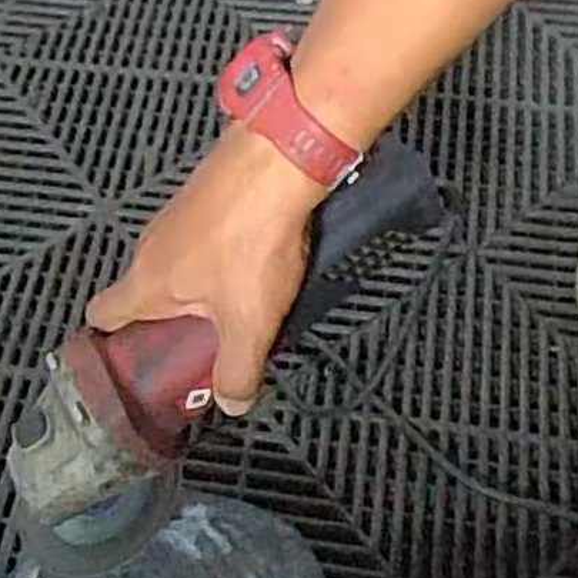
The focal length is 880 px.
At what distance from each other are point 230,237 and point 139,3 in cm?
47.2

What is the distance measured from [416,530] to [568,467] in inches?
4.31

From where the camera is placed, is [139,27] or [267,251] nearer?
[267,251]

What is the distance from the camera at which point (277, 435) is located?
589 millimetres

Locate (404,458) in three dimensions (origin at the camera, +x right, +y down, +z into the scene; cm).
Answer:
(7.6, 11.1, 58.1)

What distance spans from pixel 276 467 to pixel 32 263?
0.24 m

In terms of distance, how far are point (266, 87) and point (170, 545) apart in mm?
251

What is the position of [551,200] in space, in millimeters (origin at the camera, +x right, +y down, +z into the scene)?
(201, -68, 672)

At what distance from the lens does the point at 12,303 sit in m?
0.65

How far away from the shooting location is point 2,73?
2.430 ft

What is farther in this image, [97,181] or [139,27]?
[139,27]

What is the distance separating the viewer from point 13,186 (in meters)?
0.69

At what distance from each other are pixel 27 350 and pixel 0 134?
19.7 cm

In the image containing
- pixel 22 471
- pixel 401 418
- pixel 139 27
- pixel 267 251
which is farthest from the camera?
pixel 139 27

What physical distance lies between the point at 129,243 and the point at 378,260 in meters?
0.28

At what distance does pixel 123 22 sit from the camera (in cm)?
77.0

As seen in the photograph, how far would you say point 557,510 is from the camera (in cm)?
54.9

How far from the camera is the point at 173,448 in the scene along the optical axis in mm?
448

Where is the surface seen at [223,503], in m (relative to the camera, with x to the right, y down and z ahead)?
(-0.037, 0.120, 0.498)

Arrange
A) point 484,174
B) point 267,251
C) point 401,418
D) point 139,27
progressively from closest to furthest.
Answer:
point 267,251 < point 401,418 < point 484,174 < point 139,27

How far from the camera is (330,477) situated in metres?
0.58

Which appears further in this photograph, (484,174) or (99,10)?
(99,10)

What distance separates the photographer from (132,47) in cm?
75.4
